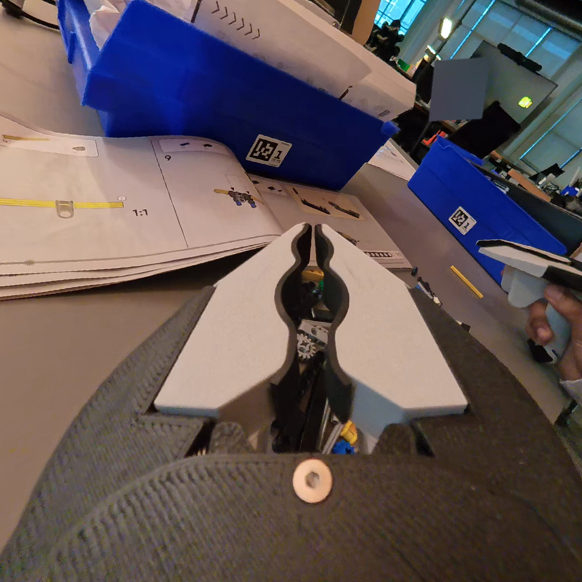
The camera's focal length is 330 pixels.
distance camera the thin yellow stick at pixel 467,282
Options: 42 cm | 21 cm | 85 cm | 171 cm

42 cm

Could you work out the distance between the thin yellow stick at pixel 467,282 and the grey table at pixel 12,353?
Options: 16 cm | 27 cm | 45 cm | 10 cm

45 cm

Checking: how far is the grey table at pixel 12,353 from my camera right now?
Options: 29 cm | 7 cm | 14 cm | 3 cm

14 cm

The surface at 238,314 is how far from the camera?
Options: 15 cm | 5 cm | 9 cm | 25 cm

9 cm

